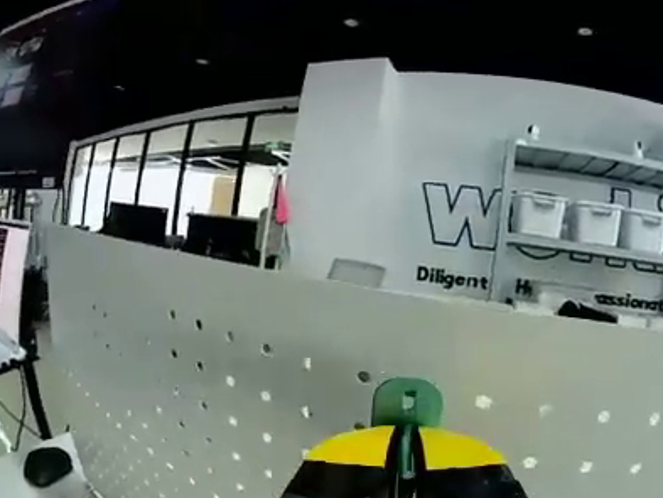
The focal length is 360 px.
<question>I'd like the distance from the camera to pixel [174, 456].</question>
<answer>0.21m</answer>
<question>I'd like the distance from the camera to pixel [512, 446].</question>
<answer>0.12m</answer>
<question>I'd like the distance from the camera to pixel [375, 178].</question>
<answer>2.59m</answer>
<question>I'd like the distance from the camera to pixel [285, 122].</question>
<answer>3.75m</answer>
